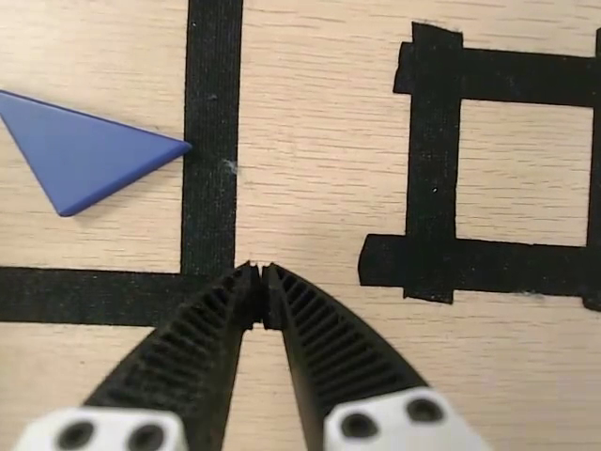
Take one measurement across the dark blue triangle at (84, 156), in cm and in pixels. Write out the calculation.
True size ≈ 3.3 cm
Endpoints: (68, 216), (96, 116)
Size in the image = √((96 - 68)² + (216 - 116)²) = 104 px
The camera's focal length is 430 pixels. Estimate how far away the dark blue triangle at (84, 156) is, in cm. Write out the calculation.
Distance from the camera = focal length · true size / size in the image = 430 · 3.3 / 104 = 13.6 cm
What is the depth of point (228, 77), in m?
0.149
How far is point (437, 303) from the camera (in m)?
0.154
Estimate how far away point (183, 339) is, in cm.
9.6
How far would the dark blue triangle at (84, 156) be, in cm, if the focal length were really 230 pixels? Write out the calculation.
Distance from the camera = focal length · true size / size in the image = 230 · 3.3 / 104 = 7.3 cm
